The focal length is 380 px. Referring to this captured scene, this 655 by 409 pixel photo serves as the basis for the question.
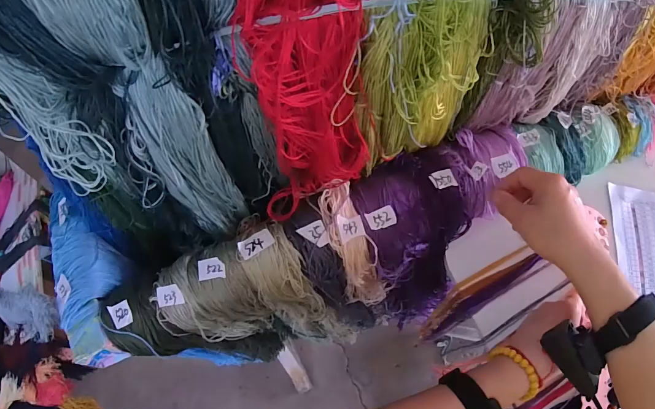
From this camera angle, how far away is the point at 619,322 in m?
0.218

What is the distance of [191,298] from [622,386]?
0.382 meters

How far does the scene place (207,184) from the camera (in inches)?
12.02

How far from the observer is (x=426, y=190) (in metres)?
0.350

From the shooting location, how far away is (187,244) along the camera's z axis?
348mm

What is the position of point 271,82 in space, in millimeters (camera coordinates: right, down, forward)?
(-38, -77, 230)

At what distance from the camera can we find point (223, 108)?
0.240 meters

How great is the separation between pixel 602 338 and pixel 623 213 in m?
0.267

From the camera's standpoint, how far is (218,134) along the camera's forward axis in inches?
10.58

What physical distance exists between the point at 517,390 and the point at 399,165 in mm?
239

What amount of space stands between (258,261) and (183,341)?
0.406ft

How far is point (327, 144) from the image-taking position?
29.0 cm

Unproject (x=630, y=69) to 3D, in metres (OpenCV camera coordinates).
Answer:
(0.341, -0.180, 0.323)

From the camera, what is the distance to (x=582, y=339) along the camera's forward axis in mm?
241

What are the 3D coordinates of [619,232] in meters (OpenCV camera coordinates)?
(0.377, 0.027, 0.388)

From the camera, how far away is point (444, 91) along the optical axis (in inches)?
11.20
